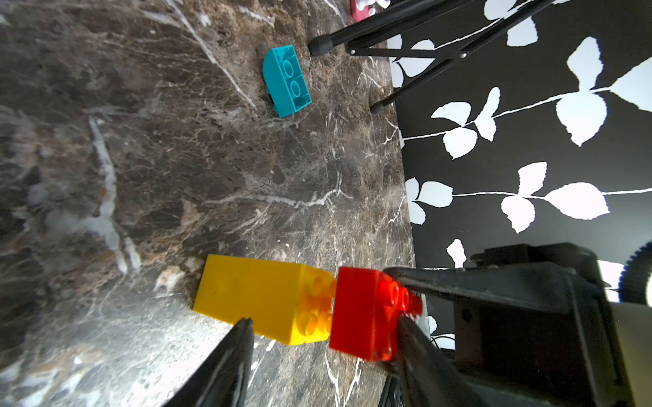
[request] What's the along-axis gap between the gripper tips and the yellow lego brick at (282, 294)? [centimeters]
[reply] 1.3 cm.
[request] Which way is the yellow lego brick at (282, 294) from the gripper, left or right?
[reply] Left.
